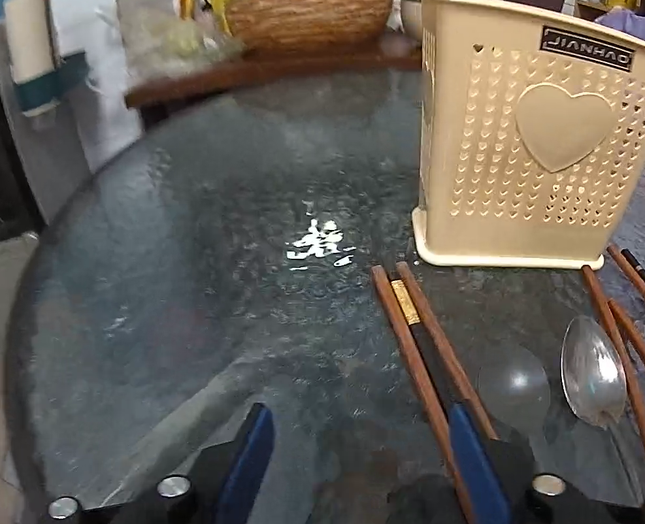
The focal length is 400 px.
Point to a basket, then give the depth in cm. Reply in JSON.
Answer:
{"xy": [306, 16], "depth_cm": 68.7}

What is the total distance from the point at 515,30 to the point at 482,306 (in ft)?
0.486

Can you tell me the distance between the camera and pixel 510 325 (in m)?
0.200

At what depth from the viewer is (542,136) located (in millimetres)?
174

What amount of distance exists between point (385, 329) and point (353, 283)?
0.039m

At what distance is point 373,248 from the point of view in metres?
0.257

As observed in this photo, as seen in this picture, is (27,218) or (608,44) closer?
(608,44)

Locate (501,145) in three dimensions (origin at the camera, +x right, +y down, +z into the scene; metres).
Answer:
(0.089, -0.061, 0.184)

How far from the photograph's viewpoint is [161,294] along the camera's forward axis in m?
0.238

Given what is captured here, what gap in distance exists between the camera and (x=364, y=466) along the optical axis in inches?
5.86

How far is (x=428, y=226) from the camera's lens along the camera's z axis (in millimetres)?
228

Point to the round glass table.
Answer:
(208, 291)

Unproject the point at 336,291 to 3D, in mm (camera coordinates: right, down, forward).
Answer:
(8, 17, 230)

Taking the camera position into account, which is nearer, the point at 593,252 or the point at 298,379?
the point at 298,379

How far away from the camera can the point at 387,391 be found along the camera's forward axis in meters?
0.176

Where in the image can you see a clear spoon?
(515,385)

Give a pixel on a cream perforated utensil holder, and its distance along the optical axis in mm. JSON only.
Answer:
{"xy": [542, 147], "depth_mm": 178}

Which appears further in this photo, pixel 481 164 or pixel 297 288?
pixel 297 288

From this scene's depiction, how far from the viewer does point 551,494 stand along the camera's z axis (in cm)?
6.2

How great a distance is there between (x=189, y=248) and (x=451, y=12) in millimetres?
219

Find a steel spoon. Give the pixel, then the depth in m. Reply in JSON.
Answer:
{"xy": [594, 372], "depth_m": 0.148}

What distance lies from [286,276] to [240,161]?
180 mm
